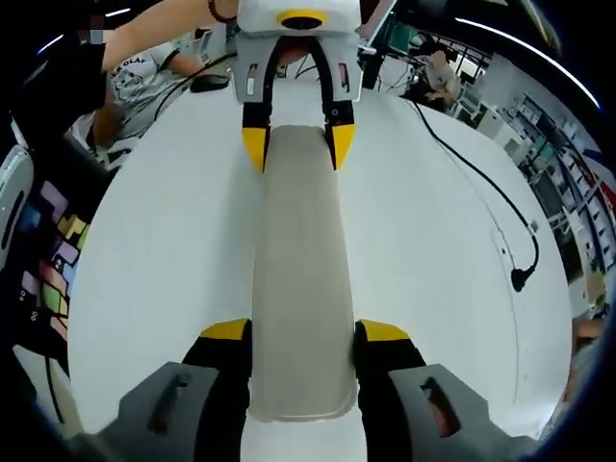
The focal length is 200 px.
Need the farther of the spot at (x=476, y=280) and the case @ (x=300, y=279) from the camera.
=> The spot at (x=476, y=280).
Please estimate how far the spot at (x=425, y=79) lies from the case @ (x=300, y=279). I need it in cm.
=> About 232.0 cm.
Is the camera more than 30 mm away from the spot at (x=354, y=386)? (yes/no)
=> Yes.
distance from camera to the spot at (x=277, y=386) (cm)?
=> About 7.2 cm.
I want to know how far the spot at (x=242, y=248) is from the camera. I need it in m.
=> About 0.163 m.
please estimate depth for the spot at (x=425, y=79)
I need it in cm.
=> About 133.9 cm.
